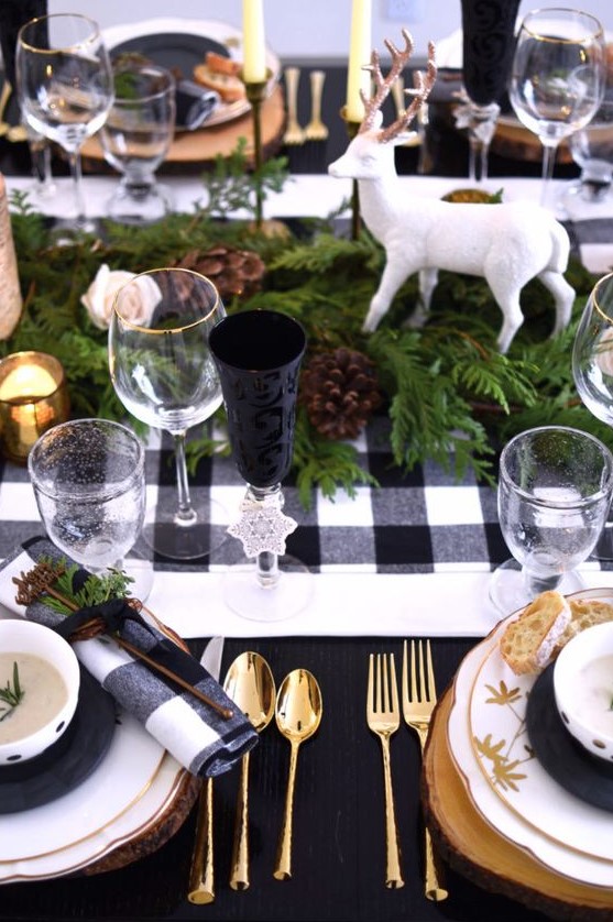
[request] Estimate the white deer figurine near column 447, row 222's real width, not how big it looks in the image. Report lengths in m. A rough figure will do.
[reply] Around 0.22m
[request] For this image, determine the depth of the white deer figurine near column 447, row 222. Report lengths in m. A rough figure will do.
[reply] Around 1.33m
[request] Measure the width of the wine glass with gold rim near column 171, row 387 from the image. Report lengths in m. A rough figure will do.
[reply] Around 0.07m
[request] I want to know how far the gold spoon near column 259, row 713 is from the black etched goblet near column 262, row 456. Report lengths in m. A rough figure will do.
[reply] Around 0.17m
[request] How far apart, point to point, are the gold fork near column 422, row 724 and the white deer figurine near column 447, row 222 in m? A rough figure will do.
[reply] Around 0.41m
